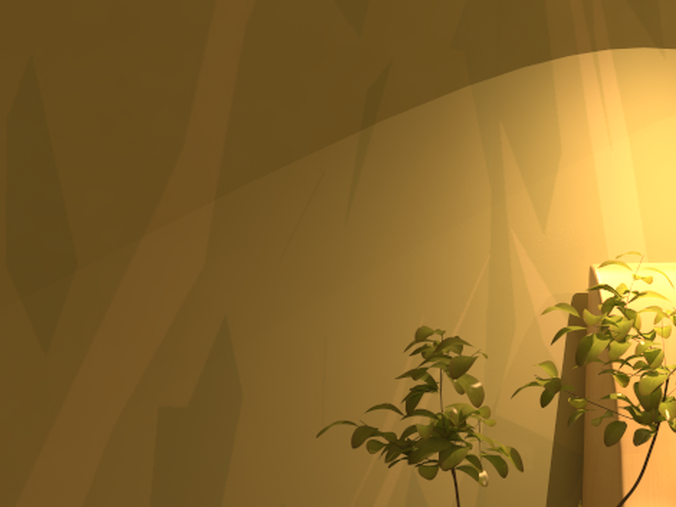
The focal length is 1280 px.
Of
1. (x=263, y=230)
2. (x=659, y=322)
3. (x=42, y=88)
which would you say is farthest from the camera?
(x=659, y=322)

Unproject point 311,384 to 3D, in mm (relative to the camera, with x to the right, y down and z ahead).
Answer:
(-54, 266, 2595)

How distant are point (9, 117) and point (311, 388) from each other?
795 mm

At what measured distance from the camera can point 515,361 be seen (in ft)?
8.97

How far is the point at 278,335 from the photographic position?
2.56 metres

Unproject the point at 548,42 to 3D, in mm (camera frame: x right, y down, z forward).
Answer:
(448, -449, 2697)

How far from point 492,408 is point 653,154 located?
667mm

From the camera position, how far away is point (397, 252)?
263 centimetres

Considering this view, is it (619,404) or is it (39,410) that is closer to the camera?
(39,410)

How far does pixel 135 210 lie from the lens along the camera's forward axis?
246cm

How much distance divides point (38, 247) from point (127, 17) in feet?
1.53

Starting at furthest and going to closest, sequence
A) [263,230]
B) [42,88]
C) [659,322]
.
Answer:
[659,322] > [263,230] > [42,88]

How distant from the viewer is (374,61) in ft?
8.47

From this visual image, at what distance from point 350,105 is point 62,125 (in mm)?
569

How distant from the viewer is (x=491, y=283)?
2703 millimetres

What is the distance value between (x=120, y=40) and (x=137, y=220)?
0.34 metres

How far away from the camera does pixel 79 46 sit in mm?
2401

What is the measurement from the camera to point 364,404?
2633 millimetres

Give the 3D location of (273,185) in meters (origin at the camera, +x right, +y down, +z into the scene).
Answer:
(-0.13, -0.13, 2.54)

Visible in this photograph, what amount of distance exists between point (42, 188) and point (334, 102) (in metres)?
0.60

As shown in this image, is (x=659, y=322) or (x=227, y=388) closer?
(x=227, y=388)

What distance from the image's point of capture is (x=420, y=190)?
264 cm
